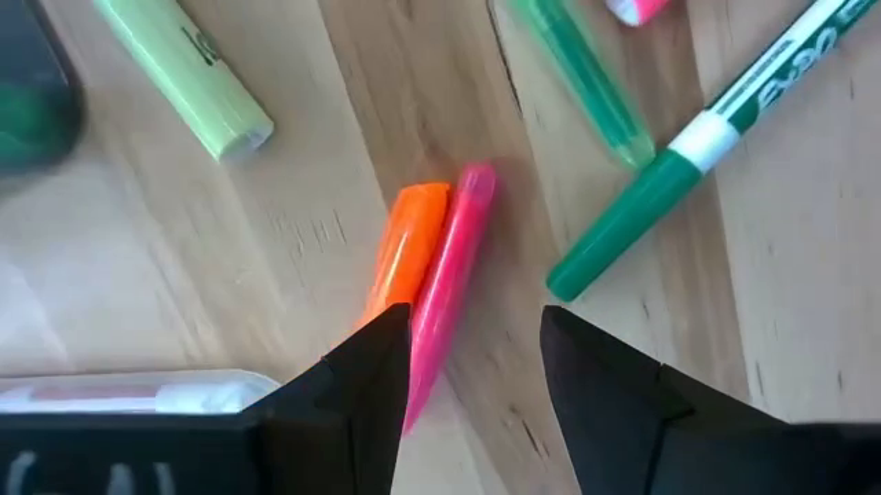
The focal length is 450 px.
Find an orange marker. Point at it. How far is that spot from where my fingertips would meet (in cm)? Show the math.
Where the fingertips would meet: pixel (485, 330), depth ≈ 11.0 cm
Orange marker: pixel (404, 257), depth ≈ 12.0 cm
Ahead = object depth - fingertip depth = 12.0 - 11.0 = 1.0 cm
Right of the fingertips ≈ -2.1 cm
Down from the fingertips ≈ -1.8 cm
Straight-line distance = √(ahead² + right² + down²) = √(1.0² + (-2.1)² + (-1.8)²) = 2.9 cm
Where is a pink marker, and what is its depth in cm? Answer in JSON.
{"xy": [443, 292], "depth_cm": 12.2}
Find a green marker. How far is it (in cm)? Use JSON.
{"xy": [676, 179], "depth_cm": 10.8}
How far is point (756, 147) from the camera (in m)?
0.112
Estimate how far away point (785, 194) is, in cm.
11.4
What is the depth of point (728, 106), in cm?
10.3
